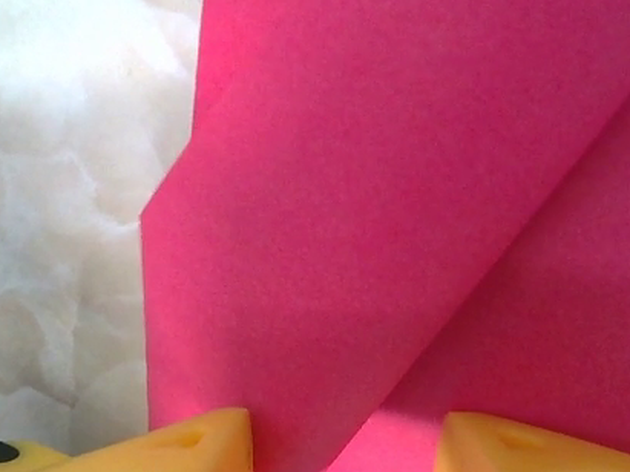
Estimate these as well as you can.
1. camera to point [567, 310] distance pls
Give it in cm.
7.2 centimetres.
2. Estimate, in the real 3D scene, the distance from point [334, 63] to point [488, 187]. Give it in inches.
1.0 inches.
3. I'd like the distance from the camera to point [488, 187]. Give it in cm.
7.0 centimetres.
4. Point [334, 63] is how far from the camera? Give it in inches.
3.0 inches.
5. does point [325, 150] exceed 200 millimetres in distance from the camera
No.
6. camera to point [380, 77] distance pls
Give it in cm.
7.3 centimetres.
